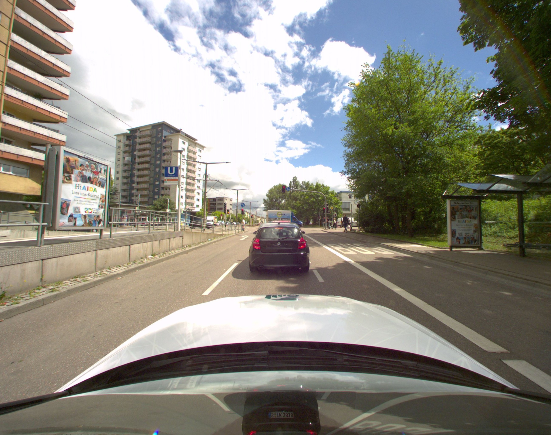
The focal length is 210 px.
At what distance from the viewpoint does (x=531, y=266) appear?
5.71 metres

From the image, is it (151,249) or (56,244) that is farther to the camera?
(151,249)

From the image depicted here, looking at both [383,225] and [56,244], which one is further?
[383,225]

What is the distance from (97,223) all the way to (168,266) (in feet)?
7.41

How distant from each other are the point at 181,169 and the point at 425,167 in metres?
15.0

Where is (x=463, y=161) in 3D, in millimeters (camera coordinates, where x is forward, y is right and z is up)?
(16935, 15122, 4441)

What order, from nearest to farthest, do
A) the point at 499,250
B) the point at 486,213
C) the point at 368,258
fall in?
the point at 368,258 → the point at 499,250 → the point at 486,213

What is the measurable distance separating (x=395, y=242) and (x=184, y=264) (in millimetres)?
11137

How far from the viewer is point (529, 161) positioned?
23.8 metres

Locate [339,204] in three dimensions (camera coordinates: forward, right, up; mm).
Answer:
(56877, 16676, 3138)

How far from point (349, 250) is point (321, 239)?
5.28m

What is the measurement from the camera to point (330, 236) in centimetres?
1820

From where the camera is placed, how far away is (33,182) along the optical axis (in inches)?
875

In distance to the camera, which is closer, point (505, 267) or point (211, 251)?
point (505, 267)

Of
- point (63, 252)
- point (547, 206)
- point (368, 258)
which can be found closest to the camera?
point (63, 252)

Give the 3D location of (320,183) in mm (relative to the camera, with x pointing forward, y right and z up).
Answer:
(60032, 11952, 9506)

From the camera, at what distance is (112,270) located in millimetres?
5669

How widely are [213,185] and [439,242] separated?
1021 inches

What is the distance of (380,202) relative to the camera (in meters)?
19.8

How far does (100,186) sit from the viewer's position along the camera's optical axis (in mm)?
5675

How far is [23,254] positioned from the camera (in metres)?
3.92

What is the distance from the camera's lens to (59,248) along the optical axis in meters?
4.55

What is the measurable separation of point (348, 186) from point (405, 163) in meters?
8.22
